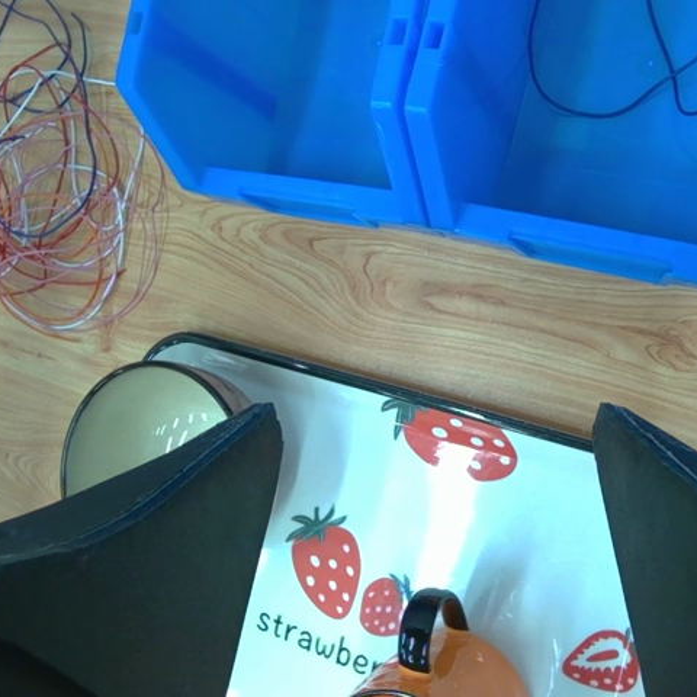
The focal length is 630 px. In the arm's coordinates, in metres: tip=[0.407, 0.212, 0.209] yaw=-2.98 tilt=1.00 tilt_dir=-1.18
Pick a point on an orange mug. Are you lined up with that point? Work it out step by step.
Orange mug: at (447, 664)
Spot straight below the gripper: (560, 406)
Offset right in the picture ~ -0.047 m
Offset up in the picture ~ -0.121 m
Picture right, in the arm's axes = (cos(yaw), sin(yaw)) = (cos(-2.98), sin(-2.98)) = (-0.987, -0.161)
Picture up, in the arm's axes = (-sin(yaw), cos(yaw)) = (0.161, -0.987)
Move = offset right * picture right + offset up * picture up = -0.047 * (-0.987, -0.161) + (-0.121) * (0.161, -0.987) = (0.027, 0.127) m
Target = tip + move = (0.407, 0.212) + (0.027, 0.127) = (0.434, 0.339) m
Distance to move = sqrt(0.027**2 + 0.127**2) = 0.130 m
Lined up (within 0.02 m)? 0.130 >= 0.02, so no
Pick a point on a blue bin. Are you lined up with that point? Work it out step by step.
Blue bin: at (263, 80)
Spot straight below the gripper: (560, 406)
Offset right in the picture ~ -0.172 m
Offset up in the picture ~ 0.197 m
Picture right, in the arm's axes = (cos(yaw), sin(yaw)) = (cos(-2.98), sin(-2.98)) = (-0.987, -0.161)
Picture up, in the arm's axes = (-sin(yaw), cos(yaw)) = (0.161, -0.987)
Move = offset right * picture right + offset up * picture up = -0.172 * (-0.987, -0.161) + 0.197 * (0.161, -0.987) = (0.201, -0.167) m
Target = tip + move = (0.407, 0.212) + (0.201, -0.167) = (0.608, 0.045) m
Distance to move = sqrt(0.201**2 + (-0.167)**2) = 0.261 m
Lined up (within 0.02 m)? 0.261 >= 0.02, so no
